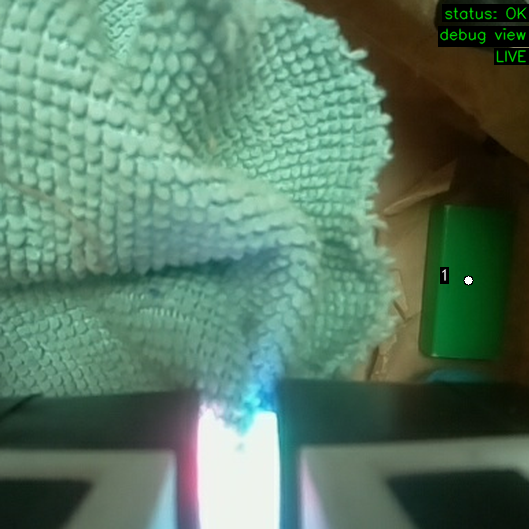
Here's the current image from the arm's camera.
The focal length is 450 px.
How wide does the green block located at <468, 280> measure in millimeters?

34 millimetres

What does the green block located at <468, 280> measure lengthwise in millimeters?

64 millimetres

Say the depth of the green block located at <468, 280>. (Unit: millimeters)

181 millimetres

